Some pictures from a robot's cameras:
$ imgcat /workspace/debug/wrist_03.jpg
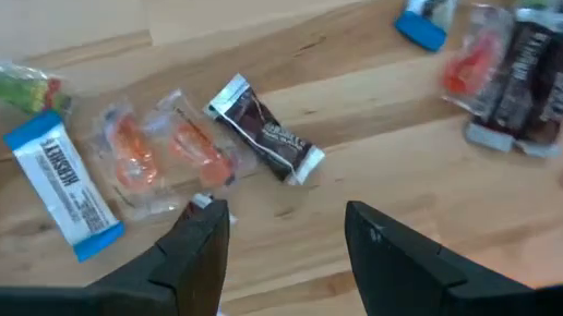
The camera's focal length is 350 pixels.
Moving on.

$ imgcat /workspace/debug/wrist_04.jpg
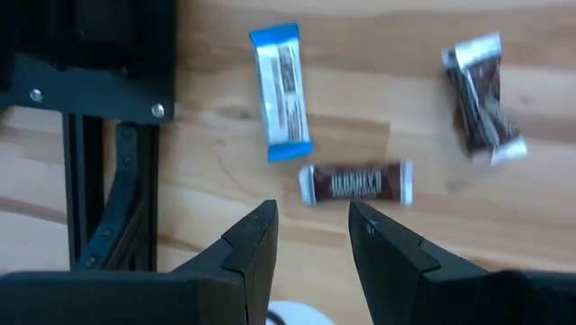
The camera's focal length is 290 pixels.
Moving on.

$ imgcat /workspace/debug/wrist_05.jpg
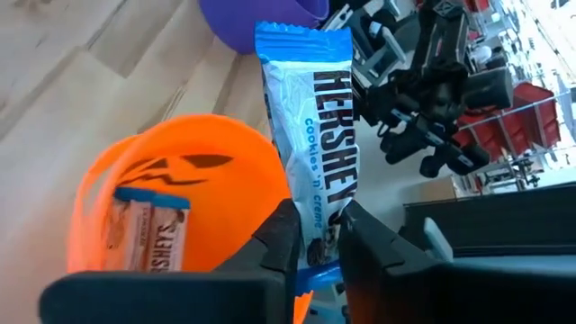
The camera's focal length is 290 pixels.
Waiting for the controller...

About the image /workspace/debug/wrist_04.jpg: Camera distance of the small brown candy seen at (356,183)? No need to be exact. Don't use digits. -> Twenty-one centimetres
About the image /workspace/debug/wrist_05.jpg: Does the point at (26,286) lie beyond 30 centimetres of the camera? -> No
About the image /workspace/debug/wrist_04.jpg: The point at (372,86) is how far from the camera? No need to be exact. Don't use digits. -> Twenty-one centimetres
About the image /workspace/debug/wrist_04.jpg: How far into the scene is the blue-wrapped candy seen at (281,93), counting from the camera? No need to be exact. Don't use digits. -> Twenty centimetres
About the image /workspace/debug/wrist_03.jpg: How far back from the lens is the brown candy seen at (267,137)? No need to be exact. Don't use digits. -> Twenty-three centimetres
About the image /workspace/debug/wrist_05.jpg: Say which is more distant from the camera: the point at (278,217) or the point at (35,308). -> The point at (35,308)
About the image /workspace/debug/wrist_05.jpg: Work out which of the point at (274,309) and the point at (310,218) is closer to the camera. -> The point at (274,309)
